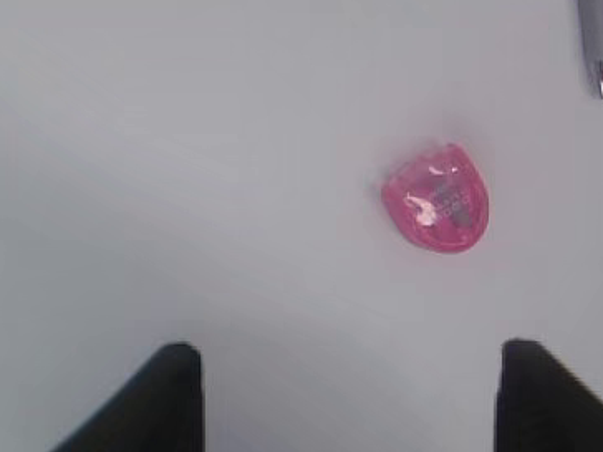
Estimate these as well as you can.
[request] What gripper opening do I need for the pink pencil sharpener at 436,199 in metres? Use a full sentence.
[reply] The pink pencil sharpener at 436,199 measures 0.038 meters across.
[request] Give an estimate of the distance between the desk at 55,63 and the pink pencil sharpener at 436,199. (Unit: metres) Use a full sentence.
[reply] Measured point to point, the desk at 55,63 and the pink pencil sharpener at 436,199 are 0.150 meters apart.
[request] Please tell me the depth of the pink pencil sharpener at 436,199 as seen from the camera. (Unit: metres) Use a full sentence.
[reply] The scene depth at the pink pencil sharpener at 436,199 is 0.319 meters.
